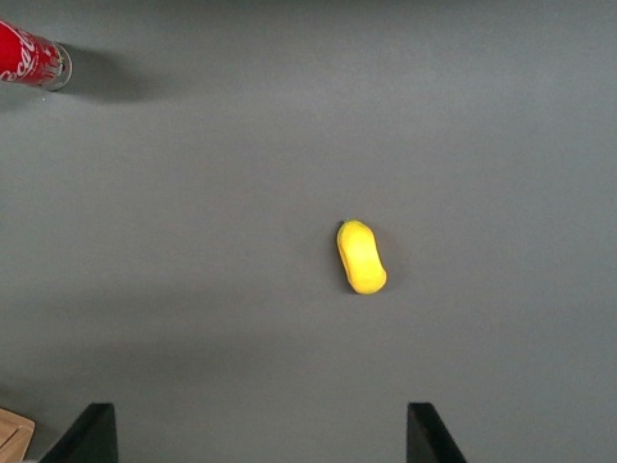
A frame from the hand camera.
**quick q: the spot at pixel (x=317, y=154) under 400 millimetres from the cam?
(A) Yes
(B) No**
(B) No

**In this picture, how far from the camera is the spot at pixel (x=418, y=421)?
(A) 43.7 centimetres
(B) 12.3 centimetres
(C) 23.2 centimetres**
(B) 12.3 centimetres

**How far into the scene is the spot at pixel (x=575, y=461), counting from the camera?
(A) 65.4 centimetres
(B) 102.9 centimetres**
(A) 65.4 centimetres

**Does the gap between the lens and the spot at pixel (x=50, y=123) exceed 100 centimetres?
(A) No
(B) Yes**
(A) No

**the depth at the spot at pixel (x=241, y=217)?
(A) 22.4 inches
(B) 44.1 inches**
(A) 22.4 inches

